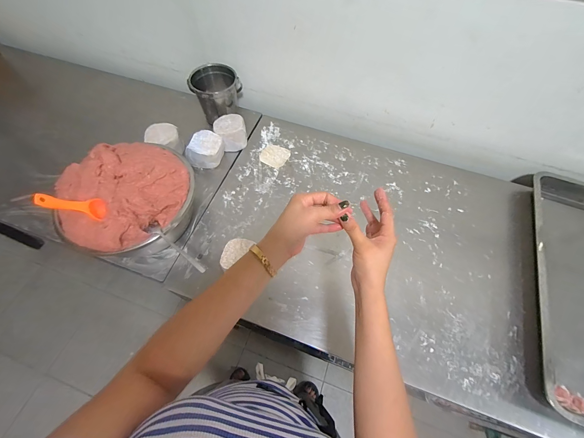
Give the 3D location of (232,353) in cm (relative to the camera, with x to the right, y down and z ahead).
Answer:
(-27.8, 63.2, 125.7)

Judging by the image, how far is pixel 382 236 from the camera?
374mm

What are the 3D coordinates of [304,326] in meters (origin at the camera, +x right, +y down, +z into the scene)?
(0.028, 0.233, 0.582)

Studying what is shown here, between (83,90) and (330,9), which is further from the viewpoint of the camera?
(83,90)

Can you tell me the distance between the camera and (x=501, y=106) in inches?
26.61

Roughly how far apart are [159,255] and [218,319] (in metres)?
0.397

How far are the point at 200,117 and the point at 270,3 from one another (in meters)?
0.417

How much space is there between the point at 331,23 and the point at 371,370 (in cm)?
72.6

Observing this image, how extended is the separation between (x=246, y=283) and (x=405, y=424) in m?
0.254

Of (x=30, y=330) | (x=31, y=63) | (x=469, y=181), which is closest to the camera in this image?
(x=469, y=181)

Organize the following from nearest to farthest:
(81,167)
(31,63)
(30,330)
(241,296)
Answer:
1. (241,296)
2. (81,167)
3. (31,63)
4. (30,330)

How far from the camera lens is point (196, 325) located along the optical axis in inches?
12.85

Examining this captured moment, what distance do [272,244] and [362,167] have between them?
1.774 ft

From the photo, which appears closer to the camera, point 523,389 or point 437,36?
point 523,389

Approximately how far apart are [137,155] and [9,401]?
4.550ft

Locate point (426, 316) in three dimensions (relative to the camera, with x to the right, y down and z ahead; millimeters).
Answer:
(300, 217, 598)

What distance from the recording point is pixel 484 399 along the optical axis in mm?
526

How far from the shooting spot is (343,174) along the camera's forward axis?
30.74 inches

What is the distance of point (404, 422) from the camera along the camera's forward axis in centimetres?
32.3

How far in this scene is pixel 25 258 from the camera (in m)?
1.527

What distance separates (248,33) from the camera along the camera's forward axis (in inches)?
28.56

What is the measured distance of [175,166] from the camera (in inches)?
23.21

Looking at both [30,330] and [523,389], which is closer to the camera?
[523,389]
